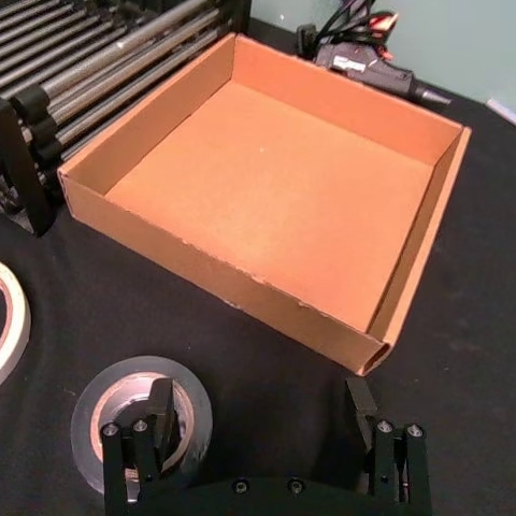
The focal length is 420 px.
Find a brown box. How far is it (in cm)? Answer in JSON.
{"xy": [288, 187], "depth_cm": 30.0}
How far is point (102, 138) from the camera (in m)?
0.252
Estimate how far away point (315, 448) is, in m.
0.202
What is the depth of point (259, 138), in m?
0.328
